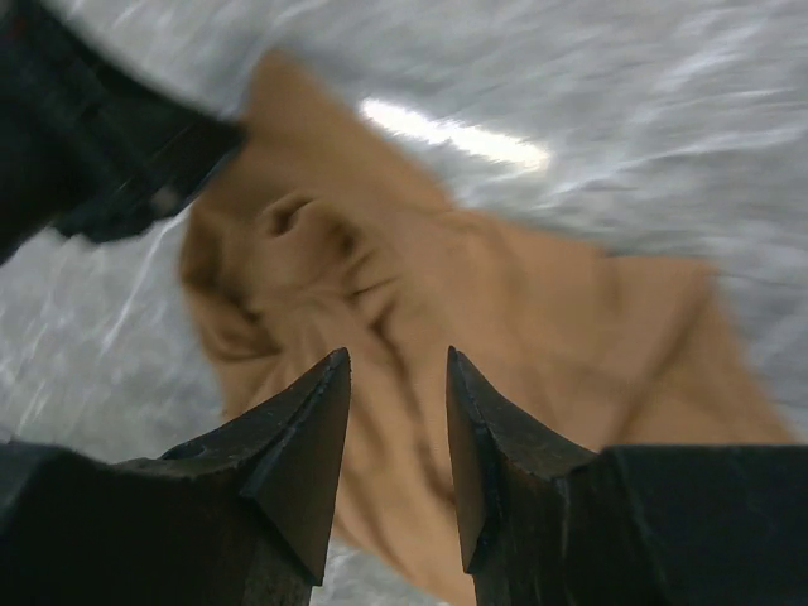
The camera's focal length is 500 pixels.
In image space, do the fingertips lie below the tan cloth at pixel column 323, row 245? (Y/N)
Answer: Y
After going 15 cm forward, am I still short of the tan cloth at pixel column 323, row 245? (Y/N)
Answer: N
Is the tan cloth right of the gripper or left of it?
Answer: Left
